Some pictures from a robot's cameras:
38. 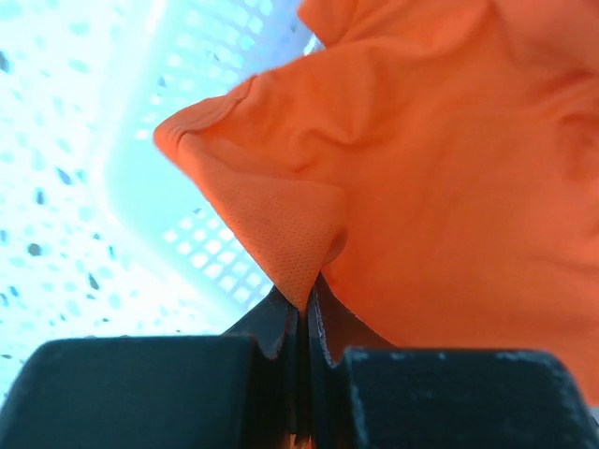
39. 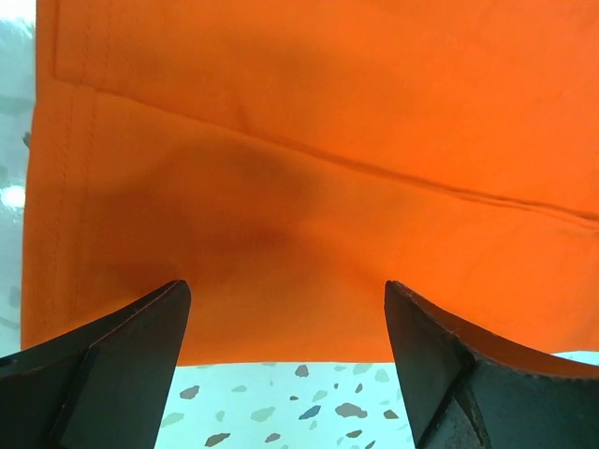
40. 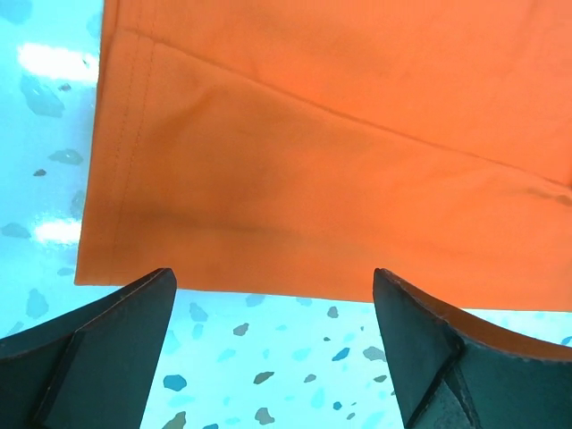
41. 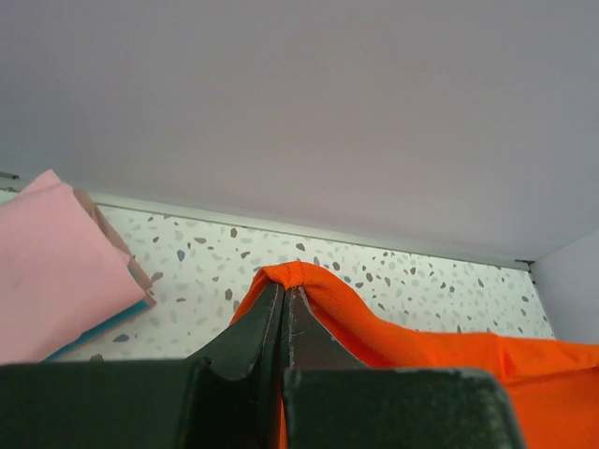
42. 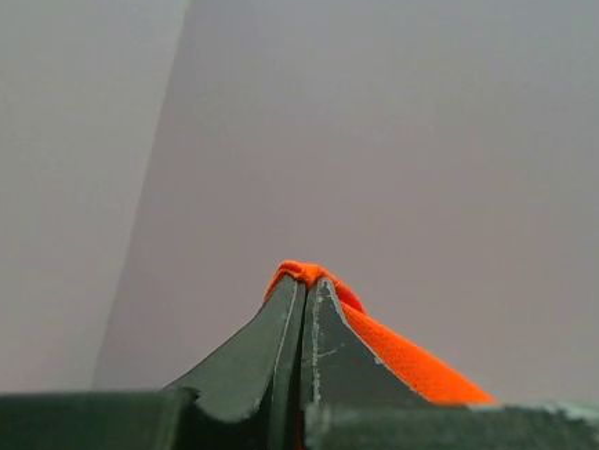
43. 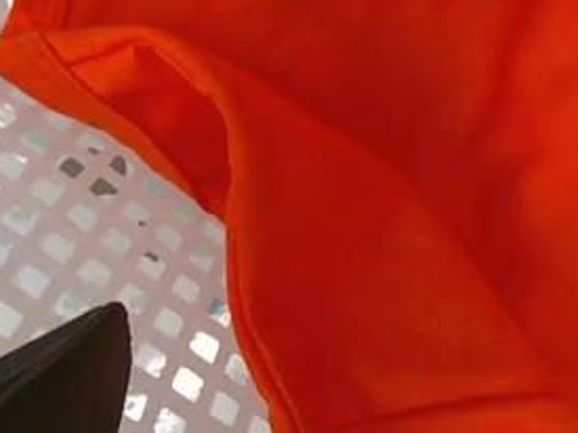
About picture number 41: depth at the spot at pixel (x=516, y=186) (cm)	66.0
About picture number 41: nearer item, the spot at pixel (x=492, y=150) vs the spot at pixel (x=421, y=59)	spot at pixel (x=421, y=59)
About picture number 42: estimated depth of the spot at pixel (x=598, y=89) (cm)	60.6
